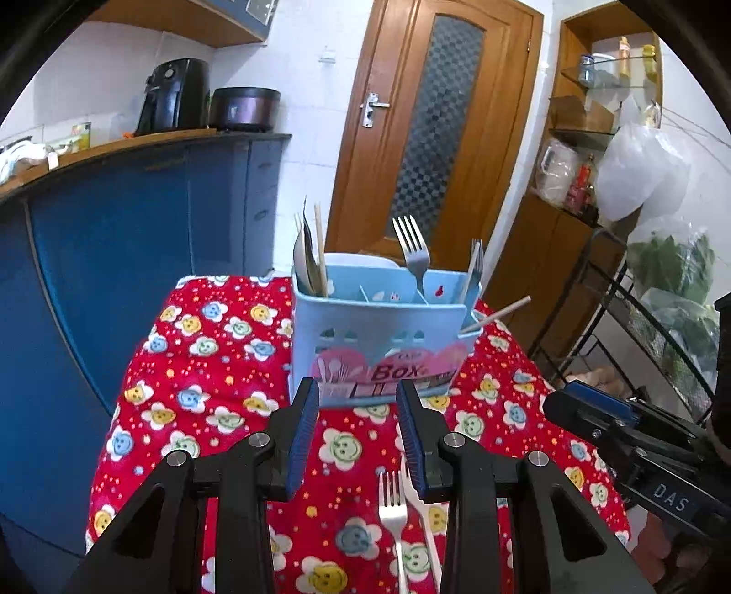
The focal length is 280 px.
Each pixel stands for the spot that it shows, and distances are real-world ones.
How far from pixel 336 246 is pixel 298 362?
1296 mm

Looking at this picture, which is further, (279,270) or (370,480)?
(279,270)

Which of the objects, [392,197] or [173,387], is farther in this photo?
[392,197]

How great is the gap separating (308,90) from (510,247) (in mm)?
1246

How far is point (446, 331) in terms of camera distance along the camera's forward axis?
0.246 metres

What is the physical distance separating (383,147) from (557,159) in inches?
32.09

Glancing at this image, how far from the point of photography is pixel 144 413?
0.211m

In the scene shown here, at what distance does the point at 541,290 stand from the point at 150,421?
1181 mm

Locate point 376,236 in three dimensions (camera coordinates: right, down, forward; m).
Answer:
(0.085, -0.402, 1.435)

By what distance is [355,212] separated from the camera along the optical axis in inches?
53.64

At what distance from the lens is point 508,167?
115.3cm

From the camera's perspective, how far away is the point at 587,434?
100 millimetres

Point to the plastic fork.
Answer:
(415, 500)

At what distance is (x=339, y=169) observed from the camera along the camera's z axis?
4.070ft

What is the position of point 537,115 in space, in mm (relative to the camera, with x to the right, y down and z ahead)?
(899, -999, 951)

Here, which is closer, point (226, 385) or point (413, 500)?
point (413, 500)

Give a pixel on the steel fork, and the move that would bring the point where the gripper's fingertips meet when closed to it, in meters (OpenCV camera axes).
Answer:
(392, 503), offset (0.028, 0.130, 0.074)

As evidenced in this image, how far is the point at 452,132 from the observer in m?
1.101

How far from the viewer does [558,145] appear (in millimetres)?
835
